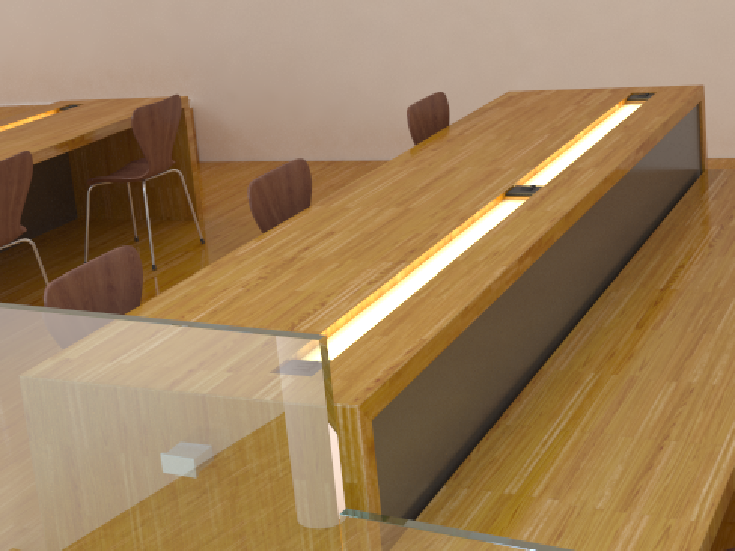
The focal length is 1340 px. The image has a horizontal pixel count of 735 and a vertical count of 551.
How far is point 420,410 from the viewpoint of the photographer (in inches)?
106

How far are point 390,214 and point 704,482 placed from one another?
1281mm

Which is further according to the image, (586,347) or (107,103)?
(107,103)

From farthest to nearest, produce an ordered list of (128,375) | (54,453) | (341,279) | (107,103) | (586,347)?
(107,103), (586,347), (341,279), (54,453), (128,375)

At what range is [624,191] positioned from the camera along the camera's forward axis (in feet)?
13.6

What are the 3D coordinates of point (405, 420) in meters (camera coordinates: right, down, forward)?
(0.07, 0.28, 2.63)

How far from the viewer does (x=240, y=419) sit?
2386mm

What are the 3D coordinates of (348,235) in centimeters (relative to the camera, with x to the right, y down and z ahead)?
(-5, -11, 353)

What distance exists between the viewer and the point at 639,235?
433 cm

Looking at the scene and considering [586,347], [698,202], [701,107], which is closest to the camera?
[586,347]

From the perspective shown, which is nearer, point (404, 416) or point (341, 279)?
point (404, 416)

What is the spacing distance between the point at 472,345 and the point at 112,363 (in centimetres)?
84

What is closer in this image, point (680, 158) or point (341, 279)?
point (341, 279)

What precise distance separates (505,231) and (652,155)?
4.03 feet

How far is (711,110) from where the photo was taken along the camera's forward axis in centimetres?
658

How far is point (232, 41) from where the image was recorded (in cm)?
751

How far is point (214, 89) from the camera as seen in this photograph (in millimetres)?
7655

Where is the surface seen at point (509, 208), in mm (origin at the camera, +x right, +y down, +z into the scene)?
(388, -186, 3731)

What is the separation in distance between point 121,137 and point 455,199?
120 inches

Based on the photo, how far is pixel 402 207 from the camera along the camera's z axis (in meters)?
3.77

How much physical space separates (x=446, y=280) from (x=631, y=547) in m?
0.80

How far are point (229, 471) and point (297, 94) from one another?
520cm

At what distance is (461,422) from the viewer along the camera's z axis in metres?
2.91
